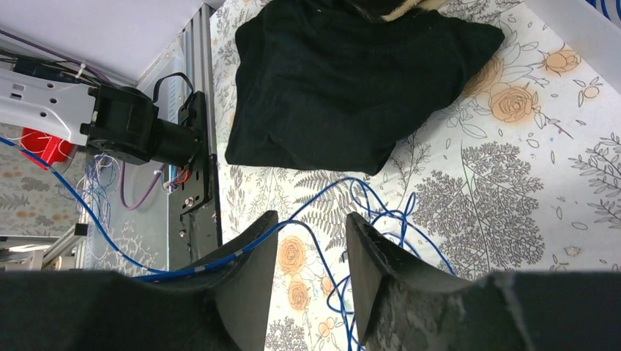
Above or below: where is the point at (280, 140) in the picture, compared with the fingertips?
above
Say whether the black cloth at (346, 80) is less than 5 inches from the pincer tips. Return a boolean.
false
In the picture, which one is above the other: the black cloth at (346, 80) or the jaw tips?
the black cloth at (346, 80)
